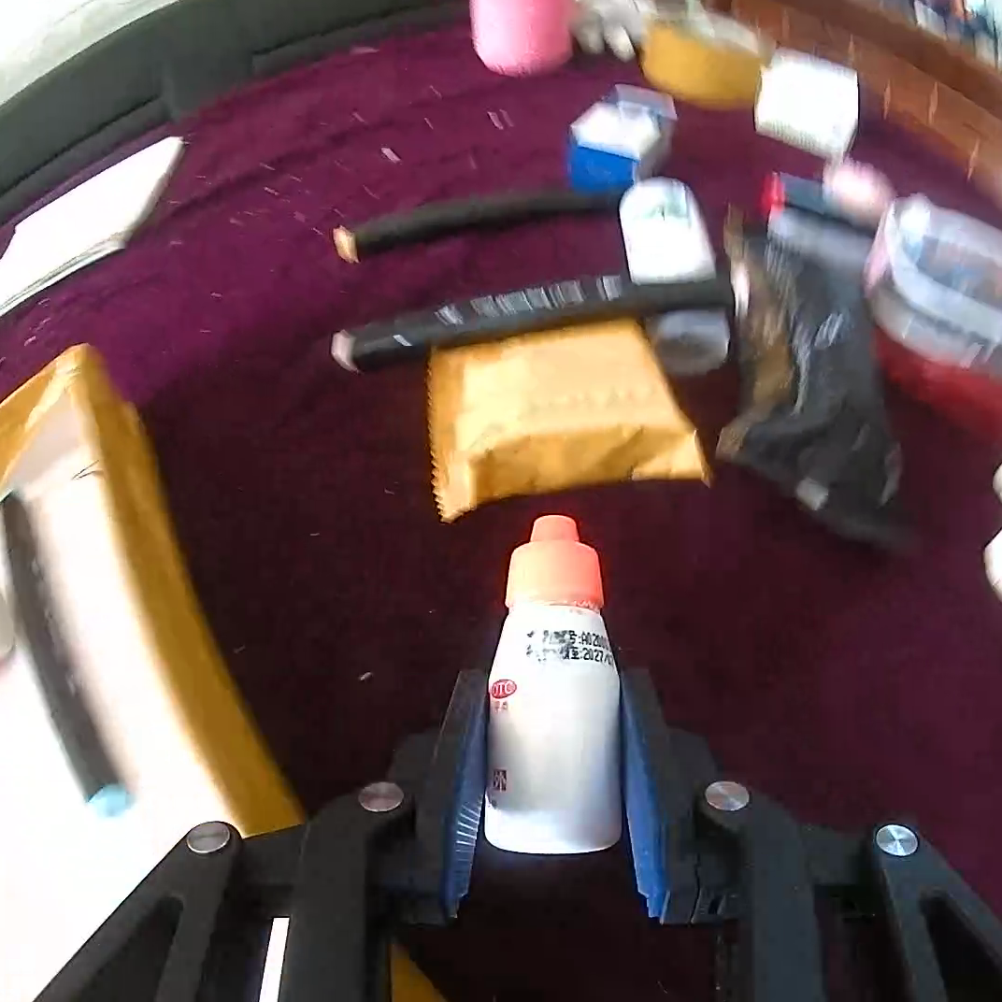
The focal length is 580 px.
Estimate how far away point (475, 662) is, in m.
0.150
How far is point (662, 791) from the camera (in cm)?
7.8
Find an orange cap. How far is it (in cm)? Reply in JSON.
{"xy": [551, 567], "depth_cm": 11.8}
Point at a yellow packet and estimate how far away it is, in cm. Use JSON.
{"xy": [562, 407], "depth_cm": 15.7}
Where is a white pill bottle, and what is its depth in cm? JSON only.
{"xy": [551, 690], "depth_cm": 10.3}
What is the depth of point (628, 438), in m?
0.155
